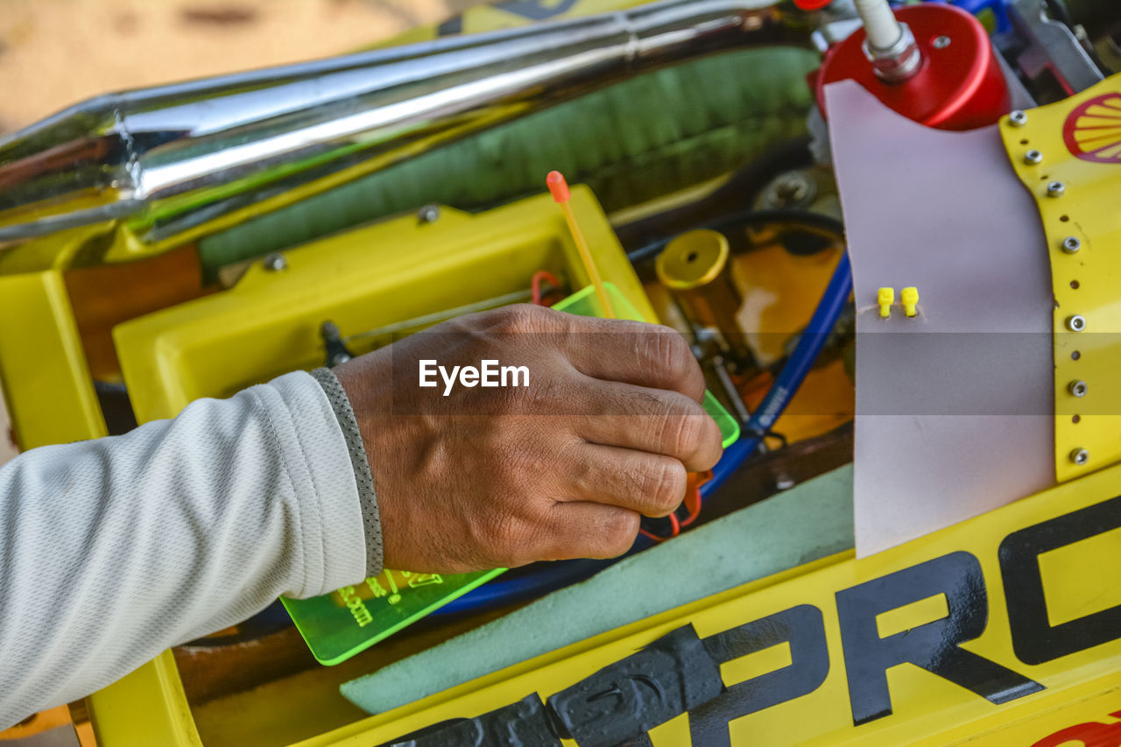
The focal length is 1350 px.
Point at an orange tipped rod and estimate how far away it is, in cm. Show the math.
Position in the image: (579, 238)
Endpoints: (552, 172), (611, 318)
Size in the image = √((611 - 552)² + (318 - 172)²) = 157 px
Actual size ≈ 5.3 cm
Depth = focal length · actual size / size in the image = 1350 · 5.3 / 157 = 45.6 cm
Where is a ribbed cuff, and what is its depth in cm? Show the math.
Position in the image: (356, 464)
Endpoints: (327, 368), (379, 572)
Size in the image = √((379 - 327)² + (572 - 368)²) = 211 px
Actual size ≈ 6.7 cm
Depth = focal length · actual size / size in the image = 1350 · 6.7 / 211 = 42.9 cm
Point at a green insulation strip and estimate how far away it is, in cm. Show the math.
Position in the image: (572, 142)
Endpoints: (200, 249), (805, 88)
Size in the image = √((805 - 200)² + (249 - 88)²) = 626 px
Actual size ≈ 27.7 cm
Depth = focal length · actual size / size in the image = 1350 · 27.7 / 626 = 59.7 cm
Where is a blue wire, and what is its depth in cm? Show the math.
Position in the image: (719, 474)
Endpoints: (436, 611), (849, 292)
Size in the image = √((849 - 436)² + (611 - 292)²) = 522 px
Actual size ≈ 19.1 cm
Depth = focal length · actual size / size in the image = 1350 · 19.1 / 522 = 49.4 cm
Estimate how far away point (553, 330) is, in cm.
44.8
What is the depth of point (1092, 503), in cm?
44.4
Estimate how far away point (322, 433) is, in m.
0.42
